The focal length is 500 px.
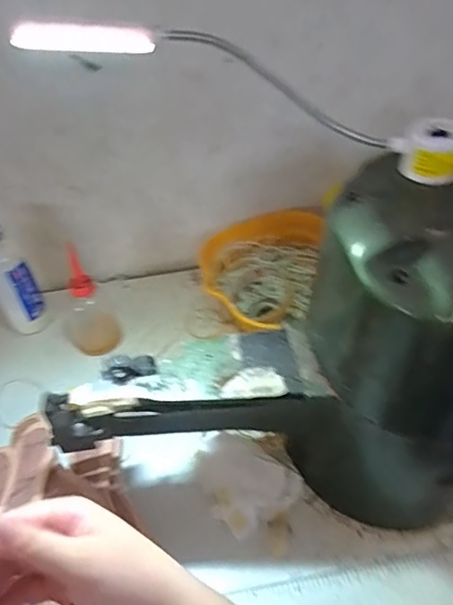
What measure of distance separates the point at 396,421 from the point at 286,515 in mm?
205

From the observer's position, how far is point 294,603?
482mm

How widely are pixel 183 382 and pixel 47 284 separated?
41.2cm

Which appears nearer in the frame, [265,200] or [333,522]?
[333,522]

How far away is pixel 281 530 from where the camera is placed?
530 millimetres

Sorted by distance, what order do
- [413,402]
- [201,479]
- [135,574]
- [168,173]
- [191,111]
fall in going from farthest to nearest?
[168,173] → [191,111] → [201,479] → [413,402] → [135,574]

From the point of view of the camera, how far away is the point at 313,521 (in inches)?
21.07

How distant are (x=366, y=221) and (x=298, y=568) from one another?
357 millimetres

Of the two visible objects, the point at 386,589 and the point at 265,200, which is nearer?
the point at 386,589

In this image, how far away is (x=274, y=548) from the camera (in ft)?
1.702

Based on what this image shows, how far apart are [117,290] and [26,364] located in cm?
17.3

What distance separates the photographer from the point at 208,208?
0.753 metres

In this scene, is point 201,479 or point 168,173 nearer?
point 201,479

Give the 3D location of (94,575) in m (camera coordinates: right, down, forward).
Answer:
(-0.076, 0.157, 0.282)

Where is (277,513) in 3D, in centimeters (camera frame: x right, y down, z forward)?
(5.5, 22.8, 53.9)

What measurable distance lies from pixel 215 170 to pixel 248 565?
0.498 meters

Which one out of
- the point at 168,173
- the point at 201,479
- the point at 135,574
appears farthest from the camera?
the point at 168,173

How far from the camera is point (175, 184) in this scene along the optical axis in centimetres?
71.1

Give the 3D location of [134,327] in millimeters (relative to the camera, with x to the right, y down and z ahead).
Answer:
(-133, 35, 713)

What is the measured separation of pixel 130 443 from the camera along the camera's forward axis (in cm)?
58.2

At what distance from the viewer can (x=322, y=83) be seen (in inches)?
25.06

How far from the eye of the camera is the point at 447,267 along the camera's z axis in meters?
0.325

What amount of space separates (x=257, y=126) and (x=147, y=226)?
0.214 m
